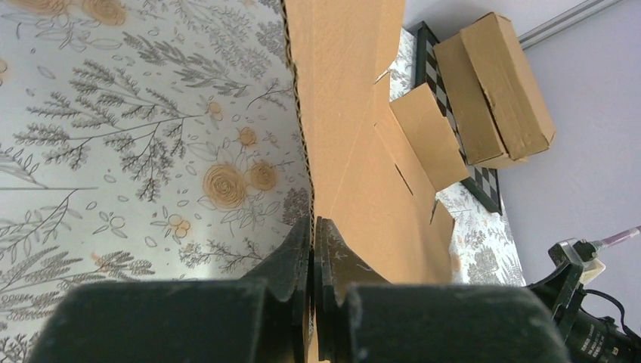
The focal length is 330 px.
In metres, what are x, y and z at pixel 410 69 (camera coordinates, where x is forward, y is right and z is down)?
(0.611, 0.168, -0.219)

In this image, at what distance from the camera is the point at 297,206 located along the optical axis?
320 mm

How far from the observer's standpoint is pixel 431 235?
0.478 meters

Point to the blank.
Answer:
[363, 151]

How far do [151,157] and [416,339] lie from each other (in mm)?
248

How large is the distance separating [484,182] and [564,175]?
209 mm

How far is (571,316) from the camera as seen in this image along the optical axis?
1.096 feet

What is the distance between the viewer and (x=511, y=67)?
56.6 cm

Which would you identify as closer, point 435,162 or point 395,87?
point 435,162

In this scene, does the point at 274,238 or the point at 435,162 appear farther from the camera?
the point at 435,162

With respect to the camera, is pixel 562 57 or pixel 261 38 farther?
pixel 562 57

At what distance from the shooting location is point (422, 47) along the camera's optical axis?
647 mm

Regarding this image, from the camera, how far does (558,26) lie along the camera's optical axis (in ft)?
2.380

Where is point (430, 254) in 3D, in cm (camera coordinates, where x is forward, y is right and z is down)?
(46.1, 15.4, 9.8)

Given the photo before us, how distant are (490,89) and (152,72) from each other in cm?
56.2

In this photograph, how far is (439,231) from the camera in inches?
19.80

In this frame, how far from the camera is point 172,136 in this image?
25.1 centimetres

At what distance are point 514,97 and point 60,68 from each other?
2.081 ft
